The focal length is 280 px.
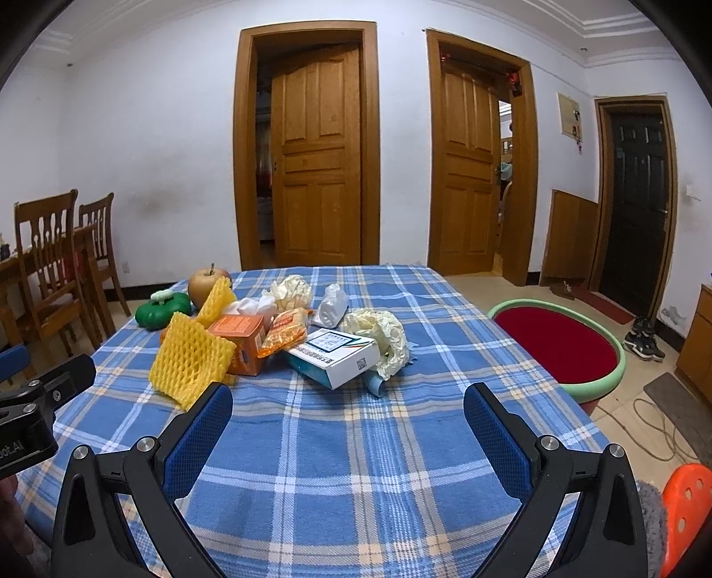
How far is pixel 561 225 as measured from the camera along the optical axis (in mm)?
1915

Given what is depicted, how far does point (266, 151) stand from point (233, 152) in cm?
81.6

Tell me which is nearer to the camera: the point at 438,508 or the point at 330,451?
the point at 438,508

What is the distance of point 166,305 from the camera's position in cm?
32.9

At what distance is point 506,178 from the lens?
2212 mm

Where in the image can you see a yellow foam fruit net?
(189, 358)

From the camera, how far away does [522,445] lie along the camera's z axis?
60 millimetres

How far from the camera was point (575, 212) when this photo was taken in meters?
1.858

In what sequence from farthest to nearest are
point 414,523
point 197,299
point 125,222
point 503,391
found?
point 125,222 → point 197,299 → point 503,391 → point 414,523

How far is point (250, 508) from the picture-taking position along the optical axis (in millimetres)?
113

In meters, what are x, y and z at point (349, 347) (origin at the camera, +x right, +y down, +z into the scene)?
(-0.005, 0.045, 0.211)

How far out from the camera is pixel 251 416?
7.28 inches

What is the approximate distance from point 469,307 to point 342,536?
347 millimetres

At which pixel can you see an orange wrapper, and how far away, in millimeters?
[285,332], 253 millimeters

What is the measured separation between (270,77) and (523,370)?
2652 mm

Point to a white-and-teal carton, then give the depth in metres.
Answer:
(339, 358), 0.195 metres

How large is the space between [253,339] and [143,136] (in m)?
2.245

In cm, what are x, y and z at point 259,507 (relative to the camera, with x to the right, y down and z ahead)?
(-5.5, 12.5, 11.4)

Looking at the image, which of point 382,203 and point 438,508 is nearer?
point 438,508

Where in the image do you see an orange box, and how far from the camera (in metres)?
(241, 341), 0.226 metres

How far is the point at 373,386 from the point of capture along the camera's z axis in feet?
0.706
